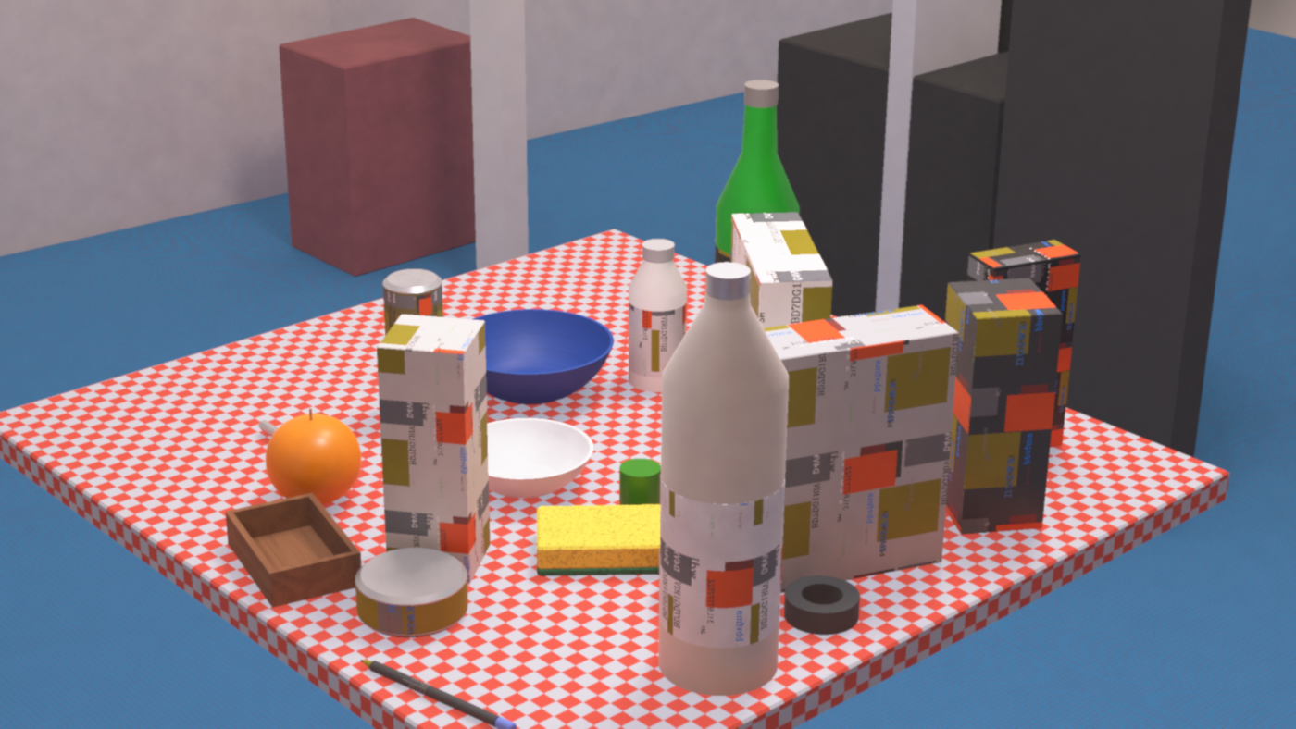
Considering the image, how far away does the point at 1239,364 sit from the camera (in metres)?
4.013

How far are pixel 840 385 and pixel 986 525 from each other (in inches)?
9.10

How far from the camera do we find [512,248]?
4.200 meters

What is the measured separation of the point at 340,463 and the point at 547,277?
0.570 metres

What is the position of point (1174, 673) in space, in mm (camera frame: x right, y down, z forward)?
(750, 440, 3005)

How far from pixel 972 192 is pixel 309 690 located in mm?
1443

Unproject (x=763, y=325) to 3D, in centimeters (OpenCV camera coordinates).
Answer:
(9.6, -3.3, 174.7)

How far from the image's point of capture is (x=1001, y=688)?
116.66 inches

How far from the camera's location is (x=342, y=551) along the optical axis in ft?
5.483

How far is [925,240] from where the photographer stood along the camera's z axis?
12.244 ft

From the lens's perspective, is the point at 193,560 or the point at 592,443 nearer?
the point at 193,560

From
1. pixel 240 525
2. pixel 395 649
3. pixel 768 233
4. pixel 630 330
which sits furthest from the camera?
pixel 630 330

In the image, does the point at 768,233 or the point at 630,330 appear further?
the point at 630,330

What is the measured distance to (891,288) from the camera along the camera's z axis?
12.545 ft

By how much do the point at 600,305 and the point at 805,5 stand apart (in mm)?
3656

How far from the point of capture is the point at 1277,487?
3544 mm

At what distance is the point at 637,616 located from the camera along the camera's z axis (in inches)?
63.66
